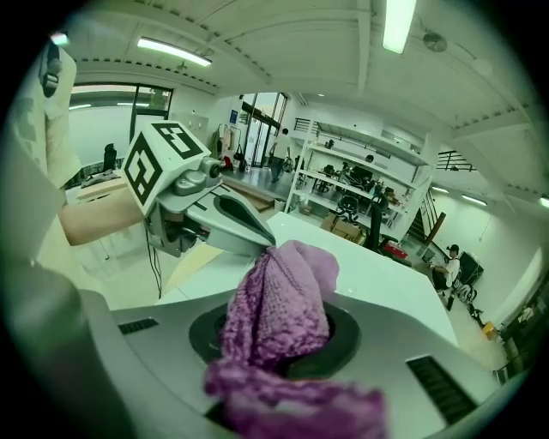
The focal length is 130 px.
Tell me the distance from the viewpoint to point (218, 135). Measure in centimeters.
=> Somewhere near 339.1 centimeters.
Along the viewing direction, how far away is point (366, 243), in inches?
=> Point (366, 243) sits about 50.8 inches away.
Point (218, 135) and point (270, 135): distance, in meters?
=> Around 3.999 meters, point to point.
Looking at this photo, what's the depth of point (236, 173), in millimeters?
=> Approximately 4316 millimeters.
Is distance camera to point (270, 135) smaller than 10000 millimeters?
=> yep
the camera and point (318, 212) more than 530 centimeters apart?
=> nope
